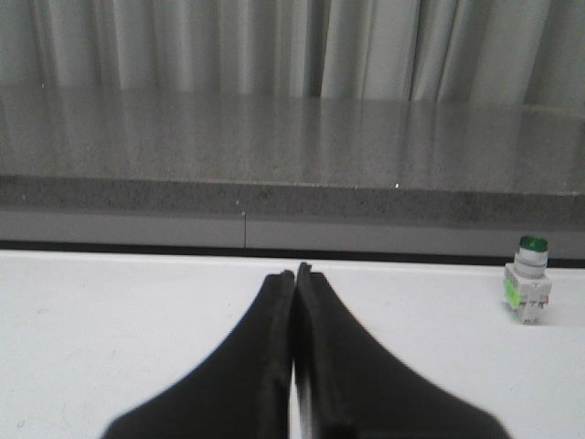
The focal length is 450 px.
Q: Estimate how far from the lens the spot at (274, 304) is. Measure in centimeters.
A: Approximately 10 cm.
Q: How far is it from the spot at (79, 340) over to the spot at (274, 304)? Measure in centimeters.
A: About 36 cm apart.
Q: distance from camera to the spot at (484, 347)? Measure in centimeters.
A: Close to 41 cm.
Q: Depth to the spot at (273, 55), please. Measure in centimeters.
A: That's 110 cm.
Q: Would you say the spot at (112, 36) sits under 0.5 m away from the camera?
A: nope
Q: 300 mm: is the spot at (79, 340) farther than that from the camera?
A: yep
